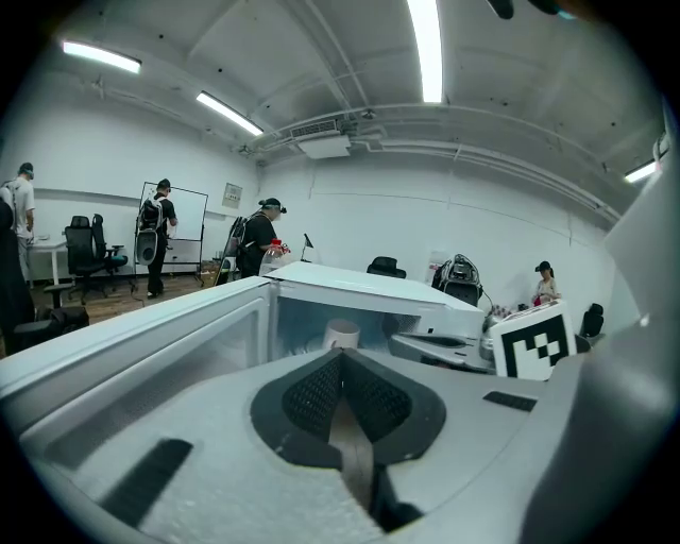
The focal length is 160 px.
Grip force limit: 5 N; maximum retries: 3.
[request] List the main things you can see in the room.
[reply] People, office chairs, whiteboard, ceiling lights, cup, black-and-white marker
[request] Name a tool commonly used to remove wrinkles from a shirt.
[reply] A clothes iron
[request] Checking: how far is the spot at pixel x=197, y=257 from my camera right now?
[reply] 2.80 m.
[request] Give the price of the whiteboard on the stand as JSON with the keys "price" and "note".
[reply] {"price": null, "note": "The photo doesn't show what the whiteboard cost."}
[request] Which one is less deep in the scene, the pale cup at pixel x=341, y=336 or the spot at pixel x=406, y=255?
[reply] The pale cup at pixel x=341, y=336.
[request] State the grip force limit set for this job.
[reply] 5 N
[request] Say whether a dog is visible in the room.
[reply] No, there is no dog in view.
